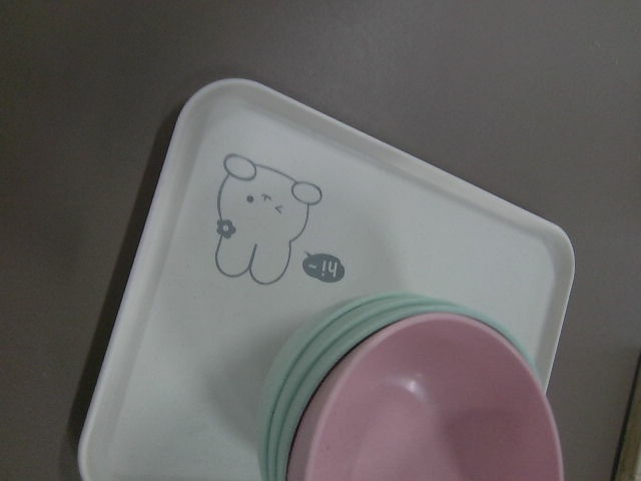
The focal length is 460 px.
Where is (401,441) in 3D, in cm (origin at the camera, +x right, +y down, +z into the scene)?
(4.5, 11.2, 26.1)

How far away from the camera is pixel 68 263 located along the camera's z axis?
218mm

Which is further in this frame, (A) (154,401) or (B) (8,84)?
(A) (154,401)

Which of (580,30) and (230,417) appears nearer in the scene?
(230,417)

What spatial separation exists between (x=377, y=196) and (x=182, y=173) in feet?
0.383

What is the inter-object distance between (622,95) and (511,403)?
29.1cm

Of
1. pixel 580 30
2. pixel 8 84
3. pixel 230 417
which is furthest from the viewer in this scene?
pixel 580 30

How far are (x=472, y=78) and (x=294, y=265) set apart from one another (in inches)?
7.06

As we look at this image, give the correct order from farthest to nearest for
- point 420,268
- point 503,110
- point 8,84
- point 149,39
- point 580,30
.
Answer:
1. point 580,30
2. point 503,110
3. point 420,268
4. point 149,39
5. point 8,84

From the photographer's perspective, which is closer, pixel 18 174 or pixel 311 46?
pixel 18 174

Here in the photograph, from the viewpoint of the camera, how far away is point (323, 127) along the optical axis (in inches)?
10.39

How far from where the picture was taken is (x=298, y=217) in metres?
0.265

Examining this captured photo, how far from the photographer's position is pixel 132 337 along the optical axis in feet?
0.745

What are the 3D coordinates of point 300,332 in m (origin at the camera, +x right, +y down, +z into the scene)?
(-0.011, 0.051, 0.263)

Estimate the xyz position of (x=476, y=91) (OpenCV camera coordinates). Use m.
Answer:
(0.107, -0.103, 0.319)

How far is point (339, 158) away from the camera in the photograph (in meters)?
0.274

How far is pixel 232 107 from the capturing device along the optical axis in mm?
242

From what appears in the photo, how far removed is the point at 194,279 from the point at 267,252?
0.138 ft

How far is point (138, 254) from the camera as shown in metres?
0.227

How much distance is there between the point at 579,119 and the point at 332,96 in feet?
0.721

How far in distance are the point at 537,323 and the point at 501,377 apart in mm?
123

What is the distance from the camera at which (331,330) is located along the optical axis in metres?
0.239

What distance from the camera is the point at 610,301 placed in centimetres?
39.6
